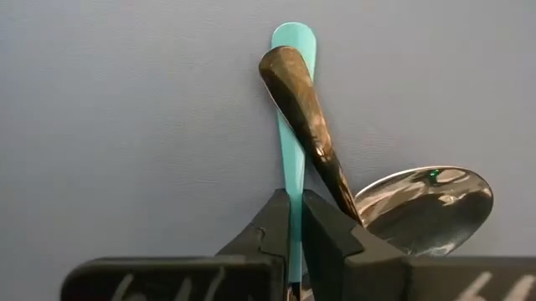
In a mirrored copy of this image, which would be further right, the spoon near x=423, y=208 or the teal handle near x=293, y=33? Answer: The teal handle
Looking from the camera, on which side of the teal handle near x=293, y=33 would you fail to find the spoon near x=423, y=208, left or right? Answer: Left
